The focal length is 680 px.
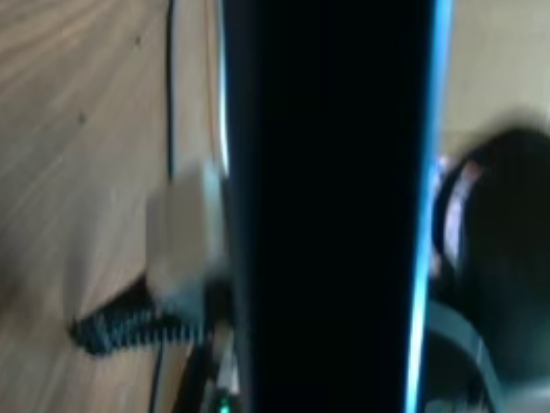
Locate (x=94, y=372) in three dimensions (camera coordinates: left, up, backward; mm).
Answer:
(84, -78, -334)

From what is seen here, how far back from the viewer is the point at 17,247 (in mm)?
243

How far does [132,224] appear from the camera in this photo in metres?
0.38

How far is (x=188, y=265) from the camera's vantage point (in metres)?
0.21

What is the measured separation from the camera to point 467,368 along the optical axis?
0.753ft

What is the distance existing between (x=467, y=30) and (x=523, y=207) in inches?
31.05

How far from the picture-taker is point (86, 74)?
11.52 inches

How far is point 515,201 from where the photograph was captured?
192 millimetres

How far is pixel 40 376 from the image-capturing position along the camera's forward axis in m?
0.27

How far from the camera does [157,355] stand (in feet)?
1.47

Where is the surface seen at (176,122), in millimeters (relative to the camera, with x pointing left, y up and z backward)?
(64, 57, -454)

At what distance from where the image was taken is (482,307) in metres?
0.19

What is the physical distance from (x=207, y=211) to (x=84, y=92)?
105 mm

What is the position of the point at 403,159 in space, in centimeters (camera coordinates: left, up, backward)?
(-0.9, 0.3, -4.9)
